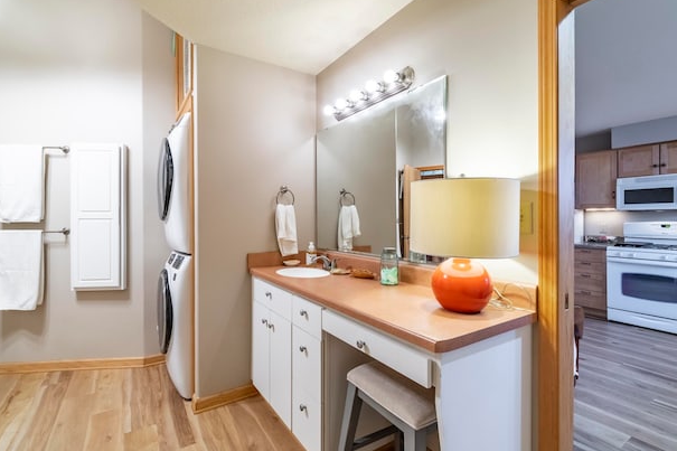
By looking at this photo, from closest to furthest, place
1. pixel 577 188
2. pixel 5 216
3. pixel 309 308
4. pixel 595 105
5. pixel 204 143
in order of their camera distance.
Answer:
pixel 309 308
pixel 204 143
pixel 5 216
pixel 595 105
pixel 577 188

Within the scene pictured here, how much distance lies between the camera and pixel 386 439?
65.1 inches

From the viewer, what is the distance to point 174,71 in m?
2.78

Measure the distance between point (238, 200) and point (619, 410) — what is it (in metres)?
2.79

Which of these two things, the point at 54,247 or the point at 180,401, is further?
the point at 54,247

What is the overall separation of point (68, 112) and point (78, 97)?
143 mm

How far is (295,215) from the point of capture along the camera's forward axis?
2.37 m

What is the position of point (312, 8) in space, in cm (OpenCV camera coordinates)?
(-13, -113, 166)

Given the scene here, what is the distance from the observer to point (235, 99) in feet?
6.98

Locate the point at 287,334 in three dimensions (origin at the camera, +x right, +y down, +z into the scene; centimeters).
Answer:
(-27, 57, 170)

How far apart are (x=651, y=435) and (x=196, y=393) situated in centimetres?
267

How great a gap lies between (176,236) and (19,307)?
1454 mm

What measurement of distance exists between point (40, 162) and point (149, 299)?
1341 millimetres

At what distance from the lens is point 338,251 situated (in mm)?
2249

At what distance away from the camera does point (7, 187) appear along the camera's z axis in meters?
2.42

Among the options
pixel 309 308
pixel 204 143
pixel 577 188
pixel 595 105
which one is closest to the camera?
pixel 309 308

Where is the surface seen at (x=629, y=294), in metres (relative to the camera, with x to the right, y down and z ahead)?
(3.38, 0.81, 3.75)

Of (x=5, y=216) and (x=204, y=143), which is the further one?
(x=5, y=216)

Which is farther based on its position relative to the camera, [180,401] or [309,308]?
[180,401]

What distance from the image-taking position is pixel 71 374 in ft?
8.23

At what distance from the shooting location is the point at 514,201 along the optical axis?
1107mm

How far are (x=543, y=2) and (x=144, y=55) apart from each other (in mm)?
2891

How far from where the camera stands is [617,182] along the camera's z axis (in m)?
4.09
